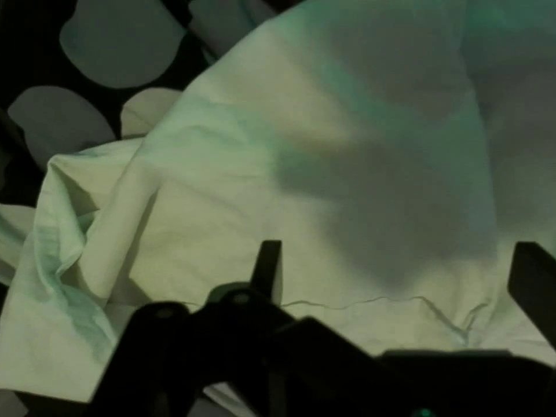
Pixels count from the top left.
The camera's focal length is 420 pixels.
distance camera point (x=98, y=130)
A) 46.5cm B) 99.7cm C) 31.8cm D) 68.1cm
C)
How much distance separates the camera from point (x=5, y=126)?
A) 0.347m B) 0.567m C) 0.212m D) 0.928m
A)
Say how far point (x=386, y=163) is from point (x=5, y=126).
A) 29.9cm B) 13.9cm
A)
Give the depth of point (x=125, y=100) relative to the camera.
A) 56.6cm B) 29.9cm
B)
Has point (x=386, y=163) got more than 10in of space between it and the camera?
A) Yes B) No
B)
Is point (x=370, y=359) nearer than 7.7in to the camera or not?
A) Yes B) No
A)
